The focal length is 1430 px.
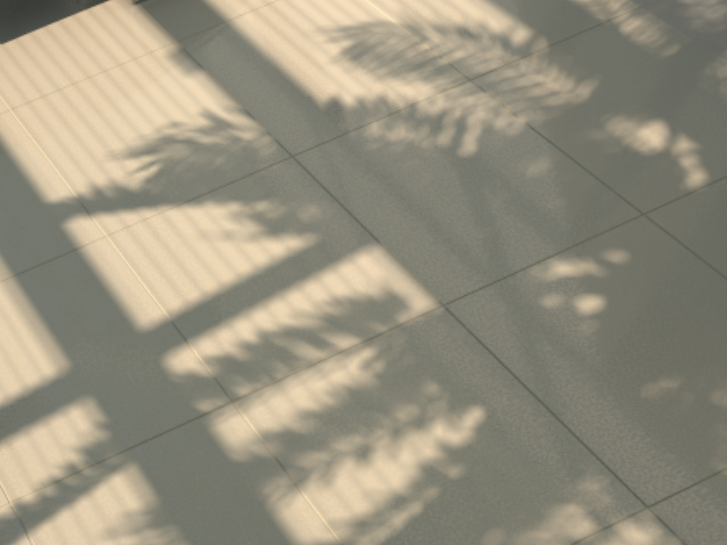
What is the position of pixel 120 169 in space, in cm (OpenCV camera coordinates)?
(-100, -42, 595)

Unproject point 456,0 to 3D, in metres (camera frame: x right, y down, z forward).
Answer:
(0.38, -1.15, 6.66)

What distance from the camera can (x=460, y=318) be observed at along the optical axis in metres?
5.02

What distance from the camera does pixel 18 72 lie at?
664 centimetres

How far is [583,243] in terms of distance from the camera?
5272mm

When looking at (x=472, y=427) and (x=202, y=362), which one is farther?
(x=202, y=362)

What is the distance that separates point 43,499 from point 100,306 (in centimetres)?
96

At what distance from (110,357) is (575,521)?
1.76 metres

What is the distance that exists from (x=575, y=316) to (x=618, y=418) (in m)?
0.50

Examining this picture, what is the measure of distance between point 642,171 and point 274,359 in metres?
1.58

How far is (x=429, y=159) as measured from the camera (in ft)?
18.9

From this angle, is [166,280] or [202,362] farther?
[166,280]

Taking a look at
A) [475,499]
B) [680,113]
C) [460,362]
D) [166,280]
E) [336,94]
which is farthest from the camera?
[336,94]

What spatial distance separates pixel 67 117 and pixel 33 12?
1.00 metres

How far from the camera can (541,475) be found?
4.42 meters

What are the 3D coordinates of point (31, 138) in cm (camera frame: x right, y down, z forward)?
(-142, -58, 622)

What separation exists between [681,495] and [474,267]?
4.14 feet

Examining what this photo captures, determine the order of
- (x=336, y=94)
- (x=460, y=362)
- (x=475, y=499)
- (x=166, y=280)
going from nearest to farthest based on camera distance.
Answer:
(x=475, y=499)
(x=460, y=362)
(x=166, y=280)
(x=336, y=94)

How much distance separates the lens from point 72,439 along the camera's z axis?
4733mm

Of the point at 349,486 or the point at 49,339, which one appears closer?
the point at 349,486

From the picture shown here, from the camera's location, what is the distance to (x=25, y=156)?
6.11 meters

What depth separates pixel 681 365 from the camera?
474 centimetres

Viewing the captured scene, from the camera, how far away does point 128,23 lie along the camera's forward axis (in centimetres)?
687
